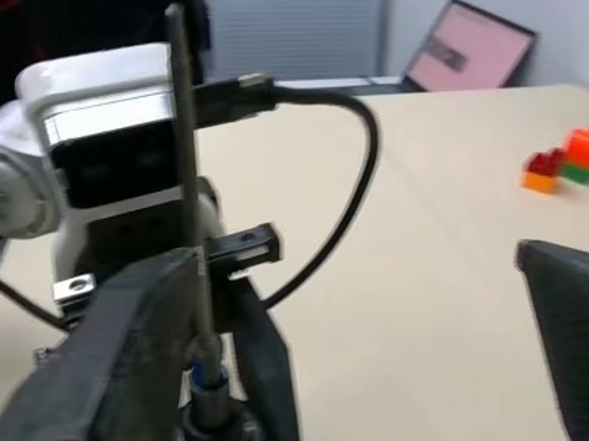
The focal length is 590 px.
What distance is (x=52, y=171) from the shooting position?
17.5cm

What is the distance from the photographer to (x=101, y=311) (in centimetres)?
7.6

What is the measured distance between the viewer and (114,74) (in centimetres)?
18.4

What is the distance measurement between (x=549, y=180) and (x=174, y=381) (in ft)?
1.947

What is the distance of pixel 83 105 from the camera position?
7.02 inches

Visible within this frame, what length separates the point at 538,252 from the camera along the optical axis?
9.7 cm

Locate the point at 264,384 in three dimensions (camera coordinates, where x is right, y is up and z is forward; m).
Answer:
(-0.009, -0.048, 0.174)

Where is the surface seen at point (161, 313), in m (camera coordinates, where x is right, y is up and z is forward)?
(-0.018, -0.013, 0.081)

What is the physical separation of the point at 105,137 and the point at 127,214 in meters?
0.030

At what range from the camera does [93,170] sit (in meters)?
0.177

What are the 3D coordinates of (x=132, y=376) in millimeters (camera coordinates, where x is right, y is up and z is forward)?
(-19, -18, 68)

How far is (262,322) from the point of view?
0.641 ft

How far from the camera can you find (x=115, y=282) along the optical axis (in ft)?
0.275

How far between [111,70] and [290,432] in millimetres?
124

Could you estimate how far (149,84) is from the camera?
184 millimetres
